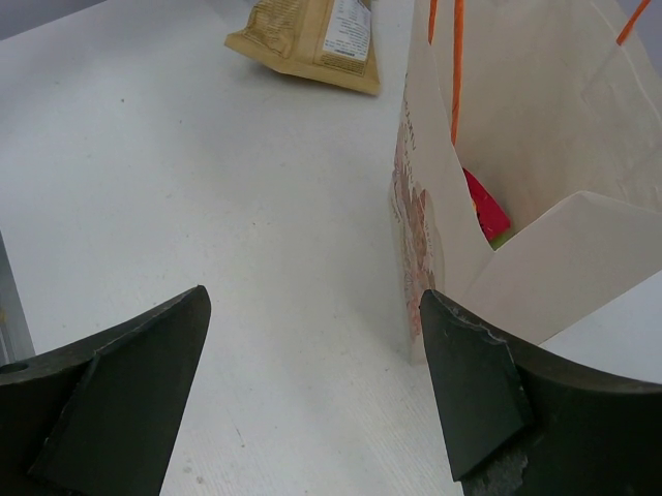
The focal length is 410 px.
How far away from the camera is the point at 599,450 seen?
0.187 feet

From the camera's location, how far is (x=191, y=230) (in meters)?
0.495

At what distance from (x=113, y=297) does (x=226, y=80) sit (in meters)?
0.354

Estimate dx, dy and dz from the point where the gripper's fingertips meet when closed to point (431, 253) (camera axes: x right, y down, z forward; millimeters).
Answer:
(76, -17, 131)

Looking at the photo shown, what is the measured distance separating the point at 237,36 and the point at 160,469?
0.548 metres

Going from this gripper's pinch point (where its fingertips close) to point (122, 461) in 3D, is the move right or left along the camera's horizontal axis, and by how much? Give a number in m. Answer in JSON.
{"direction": "left", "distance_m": 0.040}

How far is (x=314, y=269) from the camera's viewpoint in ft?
1.534

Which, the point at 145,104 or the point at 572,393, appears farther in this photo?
the point at 145,104

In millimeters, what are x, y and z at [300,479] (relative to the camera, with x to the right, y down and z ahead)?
(-29, 211, 376)

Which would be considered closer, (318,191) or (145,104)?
(318,191)

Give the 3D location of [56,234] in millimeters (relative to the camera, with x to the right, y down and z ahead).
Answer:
(-344, -25, 501)

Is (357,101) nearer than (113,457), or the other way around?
(113,457)

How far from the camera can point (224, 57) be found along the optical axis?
62.6cm

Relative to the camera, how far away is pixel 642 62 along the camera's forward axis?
224 mm

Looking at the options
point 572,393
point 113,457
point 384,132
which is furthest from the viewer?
point 384,132

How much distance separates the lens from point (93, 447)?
0.255 ft

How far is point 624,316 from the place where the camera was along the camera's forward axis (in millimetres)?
430

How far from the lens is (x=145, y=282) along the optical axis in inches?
18.44

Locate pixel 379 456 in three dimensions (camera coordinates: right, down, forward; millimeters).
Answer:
(45, 192, 382)

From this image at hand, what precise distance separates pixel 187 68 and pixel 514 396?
0.676m

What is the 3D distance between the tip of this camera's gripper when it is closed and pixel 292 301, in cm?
30.7

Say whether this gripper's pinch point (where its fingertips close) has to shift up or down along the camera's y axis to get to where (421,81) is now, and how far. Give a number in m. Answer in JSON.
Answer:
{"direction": "up", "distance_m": 0.130}

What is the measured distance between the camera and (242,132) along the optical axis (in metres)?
0.559

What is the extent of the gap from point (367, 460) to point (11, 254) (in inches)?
18.95

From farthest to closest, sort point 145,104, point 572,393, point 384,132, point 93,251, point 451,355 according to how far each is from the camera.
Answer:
point 145,104 → point 384,132 → point 93,251 → point 451,355 → point 572,393

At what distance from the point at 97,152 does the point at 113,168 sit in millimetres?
41

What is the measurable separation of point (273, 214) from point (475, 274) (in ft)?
1.094
